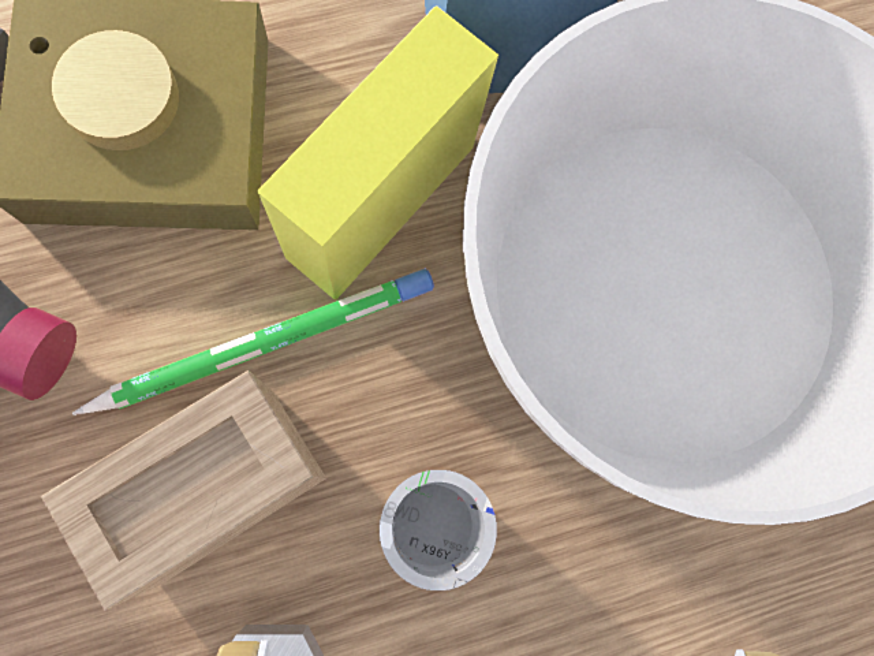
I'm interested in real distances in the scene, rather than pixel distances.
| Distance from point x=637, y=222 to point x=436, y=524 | 143 mm |
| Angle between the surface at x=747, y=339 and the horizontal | 0° |
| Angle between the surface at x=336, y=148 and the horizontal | 0° |
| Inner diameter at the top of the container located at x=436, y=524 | 31 mm |
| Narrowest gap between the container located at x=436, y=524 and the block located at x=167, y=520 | 24 mm |
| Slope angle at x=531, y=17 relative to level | 90° |
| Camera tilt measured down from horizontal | 78° |
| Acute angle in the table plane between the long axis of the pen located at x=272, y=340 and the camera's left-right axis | 22° |
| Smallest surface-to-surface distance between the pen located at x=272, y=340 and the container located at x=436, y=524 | 64 mm |
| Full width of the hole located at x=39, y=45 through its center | 7 mm |
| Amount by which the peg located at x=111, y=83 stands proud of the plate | 11 mm |
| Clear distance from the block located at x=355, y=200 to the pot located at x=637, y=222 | 9 mm |
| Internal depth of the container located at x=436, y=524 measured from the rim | 30 mm |
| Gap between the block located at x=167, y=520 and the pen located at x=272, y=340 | 14 mm |
